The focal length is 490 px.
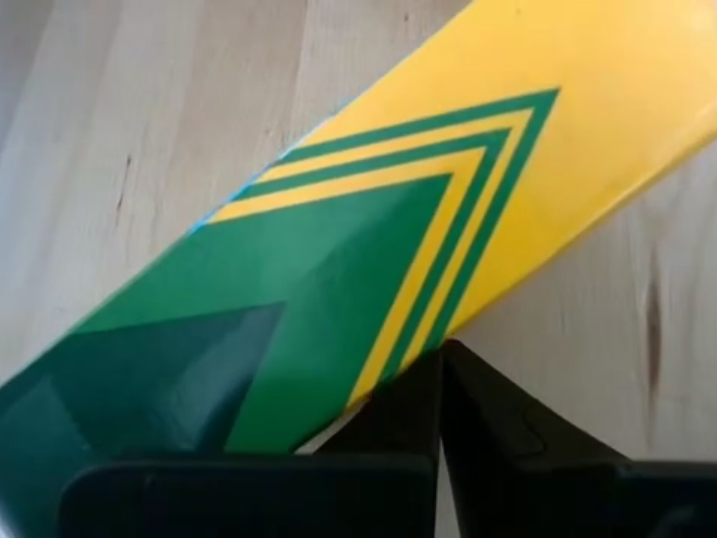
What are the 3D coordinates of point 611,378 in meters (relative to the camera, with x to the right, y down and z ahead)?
(0.057, 0.025, 0.104)

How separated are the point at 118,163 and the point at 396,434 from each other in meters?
0.167

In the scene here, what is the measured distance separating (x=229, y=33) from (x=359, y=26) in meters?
0.054

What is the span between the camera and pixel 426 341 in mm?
78

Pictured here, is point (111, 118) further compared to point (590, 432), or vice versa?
point (111, 118)

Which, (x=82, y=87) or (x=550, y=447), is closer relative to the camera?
(x=550, y=447)

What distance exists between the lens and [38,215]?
0.194m

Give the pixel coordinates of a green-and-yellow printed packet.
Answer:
(399, 224)

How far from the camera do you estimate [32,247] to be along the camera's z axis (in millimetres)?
190

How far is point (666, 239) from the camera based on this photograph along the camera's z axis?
0.109 metres

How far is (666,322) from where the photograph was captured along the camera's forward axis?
0.104m

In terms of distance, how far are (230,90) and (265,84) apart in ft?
0.047

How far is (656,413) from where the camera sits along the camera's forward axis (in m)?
0.099

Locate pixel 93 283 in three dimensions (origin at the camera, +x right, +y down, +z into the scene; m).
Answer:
(-0.091, 0.005, 0.172)

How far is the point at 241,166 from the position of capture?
16.3 cm

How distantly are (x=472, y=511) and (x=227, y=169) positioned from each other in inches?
5.15

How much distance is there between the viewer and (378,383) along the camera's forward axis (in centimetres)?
7.9

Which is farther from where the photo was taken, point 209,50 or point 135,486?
point 209,50
